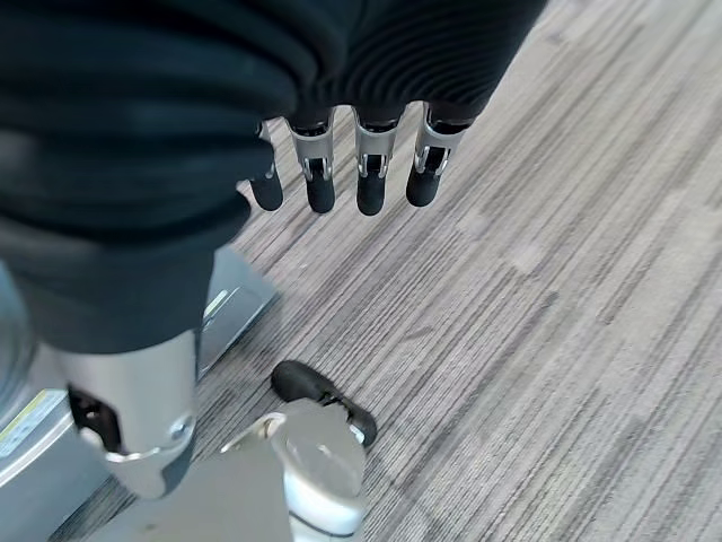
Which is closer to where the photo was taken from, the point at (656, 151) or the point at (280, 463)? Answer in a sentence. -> Comparing how far the point at (656, 151) and the point at (280, 463) are from the camera, the nearer is the point at (280, 463).
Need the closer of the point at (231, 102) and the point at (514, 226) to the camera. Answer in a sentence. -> Looking at the point at (231, 102) and the point at (514, 226), what sits nearer the lens is the point at (231, 102).
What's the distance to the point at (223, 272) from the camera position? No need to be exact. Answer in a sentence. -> The range from the camera to the point at (223, 272) is 47 centimetres.
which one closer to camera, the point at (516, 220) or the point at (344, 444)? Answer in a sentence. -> Of the point at (516, 220) and the point at (344, 444), the lower depth value goes to the point at (344, 444).
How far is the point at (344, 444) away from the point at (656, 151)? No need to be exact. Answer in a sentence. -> Taking depth into account, the point at (344, 444) and the point at (656, 151) are 72 centimetres apart.
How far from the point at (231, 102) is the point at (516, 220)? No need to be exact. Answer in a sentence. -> Between the point at (516, 220) and the point at (231, 102), the distance is 64 centimetres.
